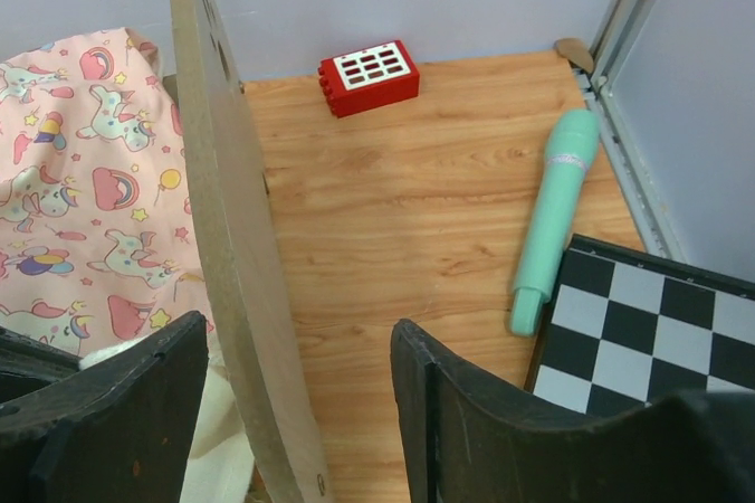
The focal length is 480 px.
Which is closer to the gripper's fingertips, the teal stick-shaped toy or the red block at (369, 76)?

the teal stick-shaped toy

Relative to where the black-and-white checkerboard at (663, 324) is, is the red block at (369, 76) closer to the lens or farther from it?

farther

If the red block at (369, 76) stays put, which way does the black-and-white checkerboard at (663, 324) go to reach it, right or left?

left

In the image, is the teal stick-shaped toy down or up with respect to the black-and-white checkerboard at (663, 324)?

up

